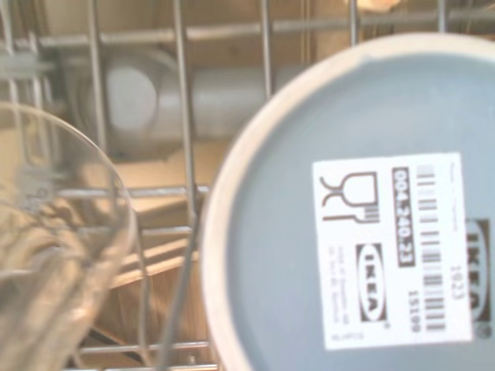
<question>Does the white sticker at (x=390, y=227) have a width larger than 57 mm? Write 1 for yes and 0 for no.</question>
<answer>0</answer>
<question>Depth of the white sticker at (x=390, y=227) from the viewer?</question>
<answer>9.6 cm</answer>
